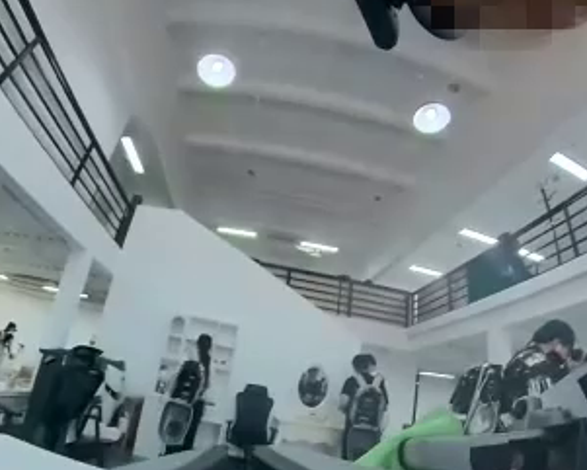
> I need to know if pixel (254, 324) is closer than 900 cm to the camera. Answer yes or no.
yes
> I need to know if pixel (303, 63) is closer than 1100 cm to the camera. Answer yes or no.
yes
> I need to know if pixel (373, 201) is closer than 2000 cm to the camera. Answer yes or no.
yes
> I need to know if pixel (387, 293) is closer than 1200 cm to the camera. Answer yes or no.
yes
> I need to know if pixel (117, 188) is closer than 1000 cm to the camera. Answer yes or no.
yes
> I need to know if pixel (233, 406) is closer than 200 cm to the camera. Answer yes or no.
no
